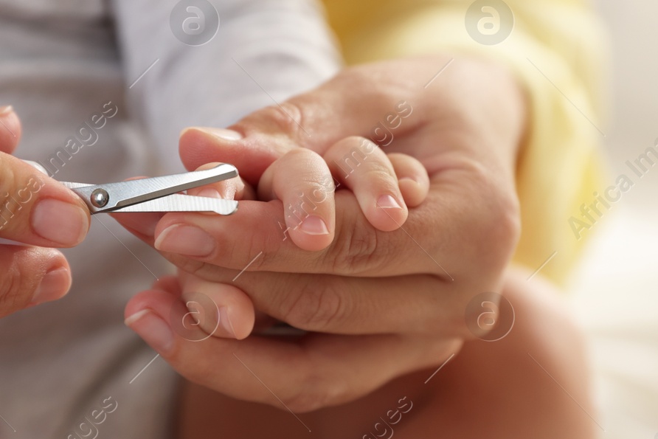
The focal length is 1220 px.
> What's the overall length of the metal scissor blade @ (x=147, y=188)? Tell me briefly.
The maximum extent of the metal scissor blade @ (x=147, y=188) is roughly 3.0 cm.
